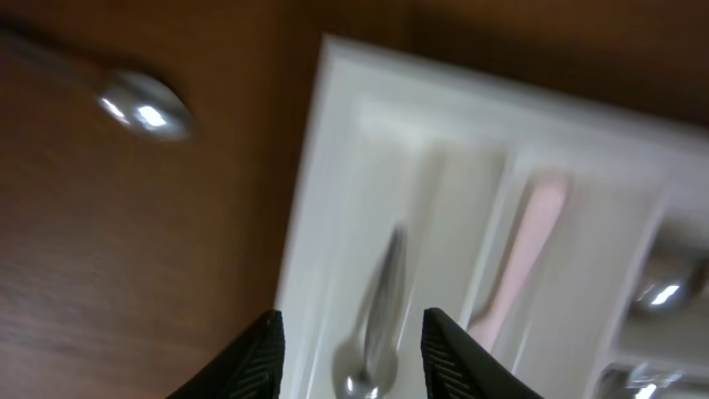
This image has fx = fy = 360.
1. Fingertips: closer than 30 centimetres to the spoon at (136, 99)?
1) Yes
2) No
1
